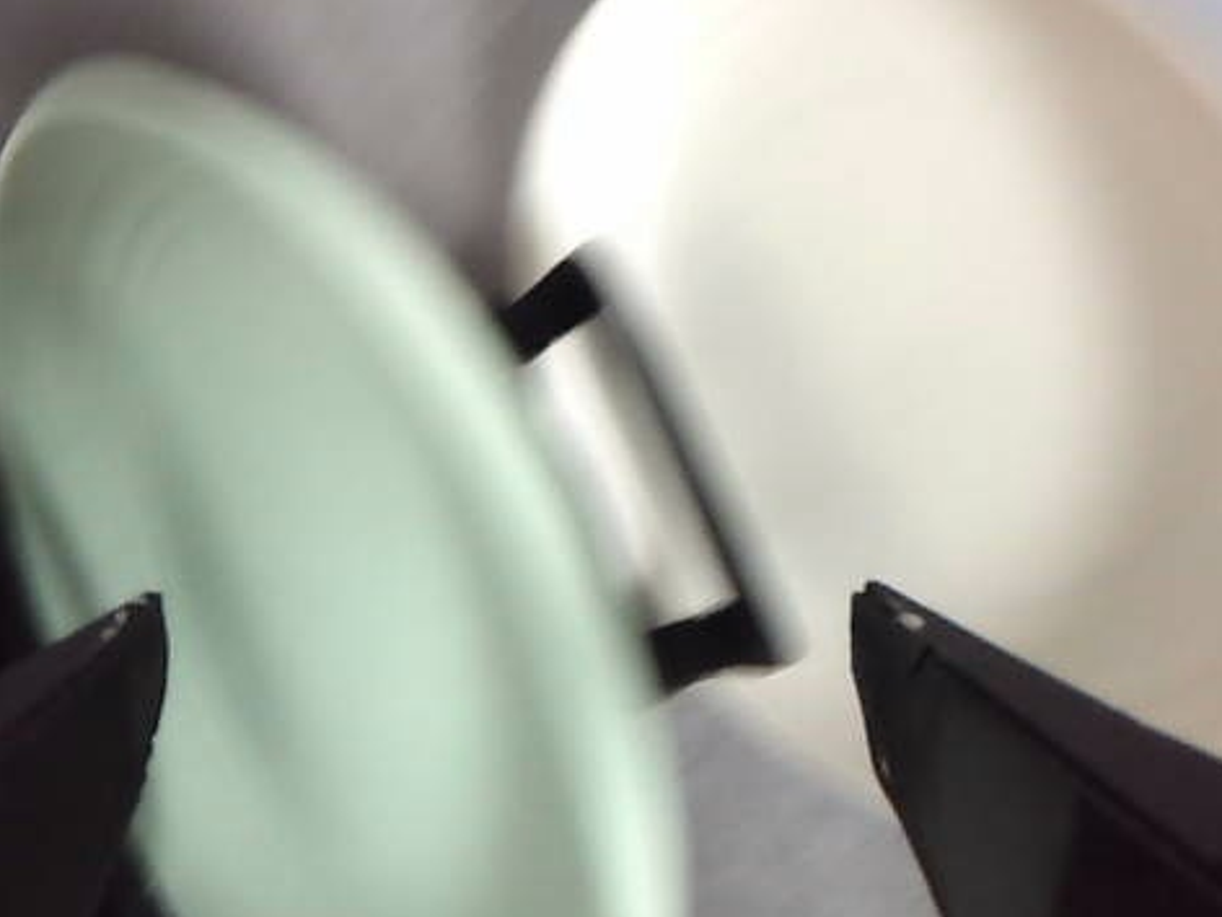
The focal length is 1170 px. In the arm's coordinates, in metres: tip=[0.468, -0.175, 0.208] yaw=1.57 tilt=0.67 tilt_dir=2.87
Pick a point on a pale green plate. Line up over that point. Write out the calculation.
Pale green plate: at (252, 407)
Going straight down, the gripper lands at: (441, 657)
Offset right in the picture ≈ -0.031 m
Offset up in the picture ≈ 0.044 m
Picture right, in the arm's axes = (cos(yaw), sin(yaw)) = (cos(1.57), sin(1.57)) = (0.001, 1.000)
Picture up, in the arm's axes = (-sin(yaw), cos(yaw)) = (-1.000, 0.001)
Move = offset right * picture right + offset up * picture up = -0.031 * (0.001, 1.000) + 0.044 * (-1.000, 0.001) = (-0.044, -0.031) m
Target = tip + move = (0.468, -0.175) + (-0.044, -0.031) = (0.424, -0.206) m
Distance to move = sqrt((-0.044)^2 + (-0.031)^2) = 0.054 m
Lined up before the move (within 0.02 m)? 0.054 >= 0.02, so no
